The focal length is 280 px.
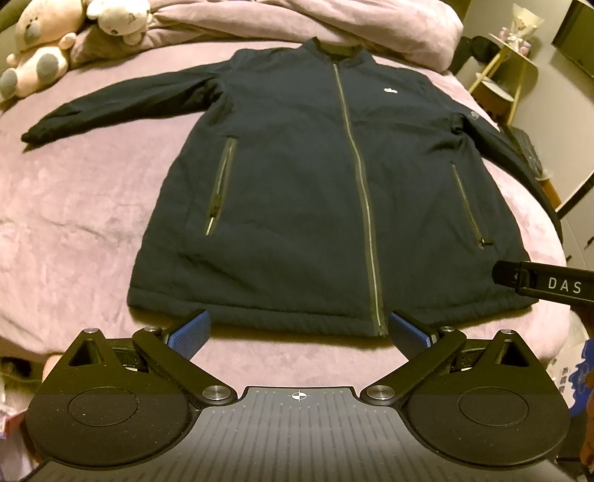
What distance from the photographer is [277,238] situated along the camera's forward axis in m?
0.290

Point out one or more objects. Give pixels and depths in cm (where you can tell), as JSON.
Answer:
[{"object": "zip-up jacket", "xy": [297, 167], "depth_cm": 35.3}, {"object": "bed", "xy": [74, 222], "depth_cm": 28.9}, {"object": "plush toys", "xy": [40, 48]}]

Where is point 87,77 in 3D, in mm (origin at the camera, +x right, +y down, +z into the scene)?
(-618, -492, 525)

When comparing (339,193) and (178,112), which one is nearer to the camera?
(339,193)

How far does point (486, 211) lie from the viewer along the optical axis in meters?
0.355

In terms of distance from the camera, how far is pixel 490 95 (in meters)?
1.583

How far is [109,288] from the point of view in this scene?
0.863 ft

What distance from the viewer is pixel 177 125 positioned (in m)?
0.406

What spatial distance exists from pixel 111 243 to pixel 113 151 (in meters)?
0.180

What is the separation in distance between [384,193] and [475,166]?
8.91 inches

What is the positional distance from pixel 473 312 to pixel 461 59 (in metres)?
2.526

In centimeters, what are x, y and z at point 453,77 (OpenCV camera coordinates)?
(56.9, -61.1, 76.0)

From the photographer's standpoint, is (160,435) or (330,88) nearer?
(160,435)

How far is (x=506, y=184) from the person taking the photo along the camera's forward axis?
1.405ft

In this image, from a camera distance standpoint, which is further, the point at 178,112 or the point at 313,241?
the point at 178,112

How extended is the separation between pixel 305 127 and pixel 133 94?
346mm

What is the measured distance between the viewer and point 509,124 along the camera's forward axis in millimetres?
1626

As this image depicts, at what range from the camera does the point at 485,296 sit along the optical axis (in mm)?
292
